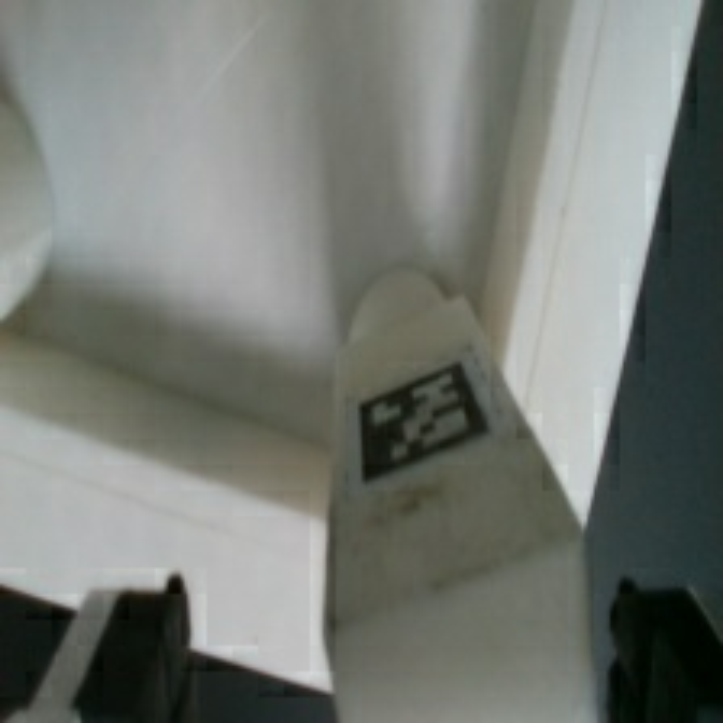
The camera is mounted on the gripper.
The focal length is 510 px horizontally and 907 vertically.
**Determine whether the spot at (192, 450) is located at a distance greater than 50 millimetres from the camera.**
Yes.

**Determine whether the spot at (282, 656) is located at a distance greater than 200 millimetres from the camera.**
No.

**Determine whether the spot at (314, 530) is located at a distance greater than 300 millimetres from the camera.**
No.

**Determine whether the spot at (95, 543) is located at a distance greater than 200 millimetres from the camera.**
No.

